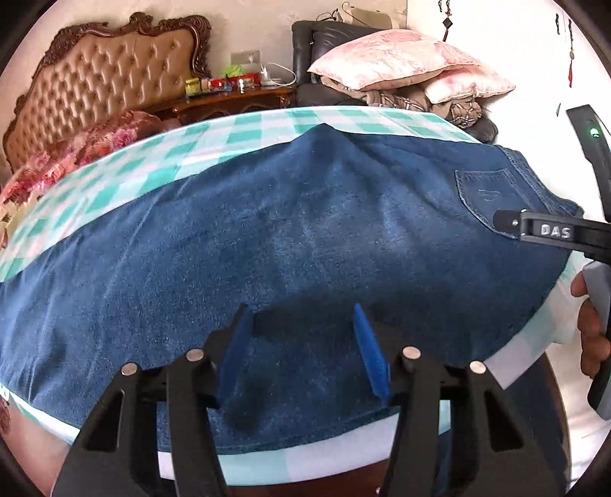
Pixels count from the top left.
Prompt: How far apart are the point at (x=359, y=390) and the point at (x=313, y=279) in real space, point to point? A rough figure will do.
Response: 7 centimeters

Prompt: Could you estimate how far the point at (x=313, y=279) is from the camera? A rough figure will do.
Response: 14 centimeters

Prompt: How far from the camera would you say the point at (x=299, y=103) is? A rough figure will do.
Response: 82 centimeters

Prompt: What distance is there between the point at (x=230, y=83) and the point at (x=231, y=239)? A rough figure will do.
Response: 123 centimeters

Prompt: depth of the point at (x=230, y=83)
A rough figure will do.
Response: 96 centimeters

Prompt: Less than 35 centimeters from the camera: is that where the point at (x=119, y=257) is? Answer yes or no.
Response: Yes

